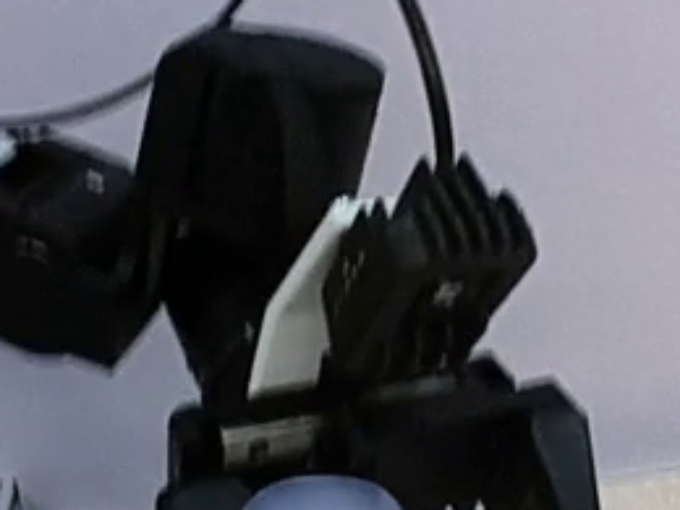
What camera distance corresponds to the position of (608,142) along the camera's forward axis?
25.95 inches

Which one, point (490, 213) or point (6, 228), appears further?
point (6, 228)

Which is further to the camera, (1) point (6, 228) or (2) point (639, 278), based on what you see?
(2) point (639, 278)

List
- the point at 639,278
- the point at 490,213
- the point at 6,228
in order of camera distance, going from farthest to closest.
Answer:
the point at 639,278 → the point at 6,228 → the point at 490,213

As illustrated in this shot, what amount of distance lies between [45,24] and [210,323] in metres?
0.36

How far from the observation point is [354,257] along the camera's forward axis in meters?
0.19

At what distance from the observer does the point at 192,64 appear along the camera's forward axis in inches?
10.79

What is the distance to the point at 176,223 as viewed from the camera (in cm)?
31.0

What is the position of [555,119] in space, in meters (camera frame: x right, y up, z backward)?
(0.160, 0.101, -0.645)

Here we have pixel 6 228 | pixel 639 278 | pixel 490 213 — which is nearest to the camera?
pixel 490 213

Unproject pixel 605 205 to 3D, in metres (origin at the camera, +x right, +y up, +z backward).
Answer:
(0.209, 0.039, -0.682)

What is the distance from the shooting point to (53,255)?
291mm

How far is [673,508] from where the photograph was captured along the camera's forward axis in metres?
0.71

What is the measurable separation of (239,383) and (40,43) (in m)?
0.41

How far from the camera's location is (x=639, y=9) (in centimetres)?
61.8

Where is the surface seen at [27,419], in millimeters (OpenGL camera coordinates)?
(-258, -137, -699)

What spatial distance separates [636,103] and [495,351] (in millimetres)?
230

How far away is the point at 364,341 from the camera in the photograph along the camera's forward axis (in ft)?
0.66

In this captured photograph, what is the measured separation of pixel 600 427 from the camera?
2.559 feet

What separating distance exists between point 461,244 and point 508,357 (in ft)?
1.86

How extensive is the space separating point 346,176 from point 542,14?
0.39 m

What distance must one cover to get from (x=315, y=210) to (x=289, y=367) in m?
0.06
